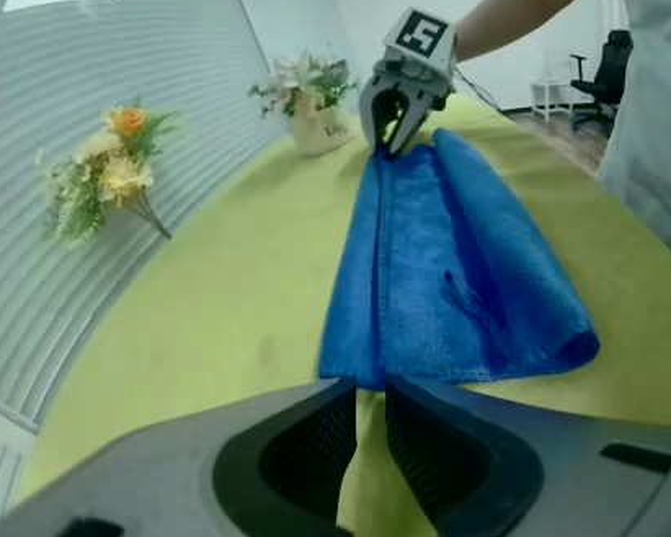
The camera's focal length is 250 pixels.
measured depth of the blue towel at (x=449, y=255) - 6 in
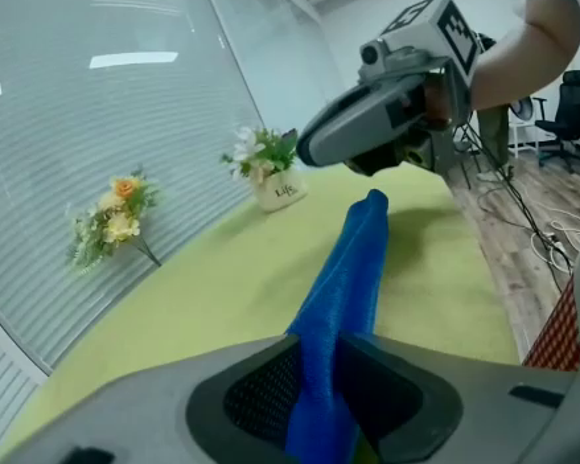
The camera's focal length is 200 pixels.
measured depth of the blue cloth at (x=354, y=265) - 5 in
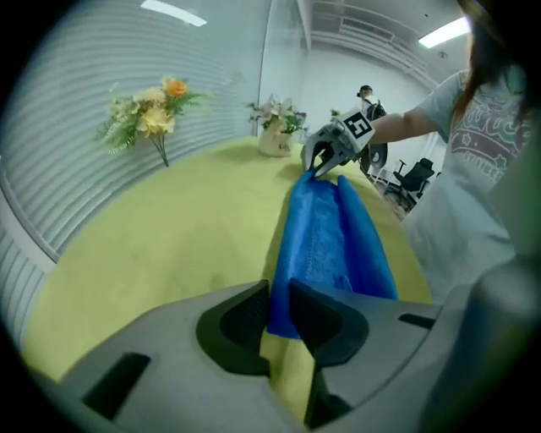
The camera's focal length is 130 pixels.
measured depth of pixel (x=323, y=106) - 80 in
